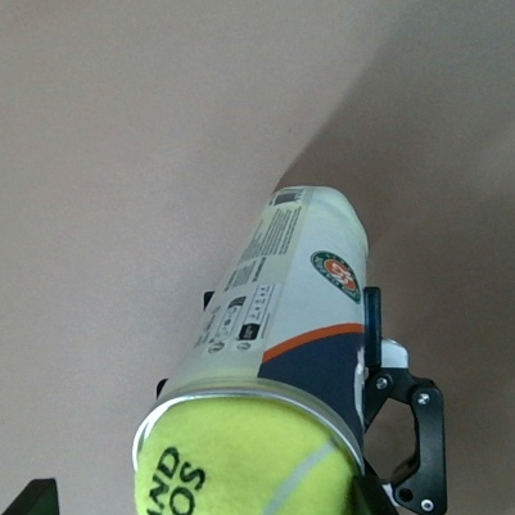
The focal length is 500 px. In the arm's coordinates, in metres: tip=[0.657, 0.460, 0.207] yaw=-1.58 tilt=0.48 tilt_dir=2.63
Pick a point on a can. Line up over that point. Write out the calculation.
Can: pixel (280, 339)
Spot straight below the gripper: (206, 484)
Offset right in the image ≈ 0.019 m
Offset up in the image ≈ 0.044 m
Image right, in the arm's axes = (cos(yaw), sin(yaw)) = (cos(-1.58), sin(-1.58)) = (-0.009, -1.000)
Image up, in the arm's axes = (-sin(yaw), cos(yaw)) = (1.000, -0.009)
Move = offset right · image right + offset up · image up = 0.019 · (-0.009, -1.000) + 0.044 · (1.000, -0.009) = (0.044, -0.019) m
Target = tip + move = (0.657, 0.460) + (0.044, -0.019) = (0.701, 0.441) m
Length of the move = √(0.044² + (-0.019)²) = 0.048 m
Lined up already (within 0.02 m)? 0.048 ≥ 0.02, so no
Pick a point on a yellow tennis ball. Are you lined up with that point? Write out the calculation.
Yellow tennis ball: pixel (243, 480)
Spot straight below the gripper: (206, 484)
Offset right in the image ≈ 0.017 m
Offset up in the image ≈ 0.029 m
Image right, in the arm's axes = (cos(yaw), sin(yaw)) = (cos(-1.58), sin(-1.58)) = (-0.009, -1.000)
Image up, in the arm's axes = (-sin(yaw), cos(yaw)) = (1.000, -0.009)
Move = offset right · image right + offset up · image up = 0.017 · (-0.009, -1.000) + 0.029 · (1.000, -0.009) = (0.029, -0.017) m
Target = tip + move = (0.657, 0.460) + (0.029, -0.017) = (0.686, 0.443) m
Length of the move = √(0.029² + (-0.017)²) = 0.034 m
Lined up (within 0.02 m)? 0.034 ≥ 0.02, so no
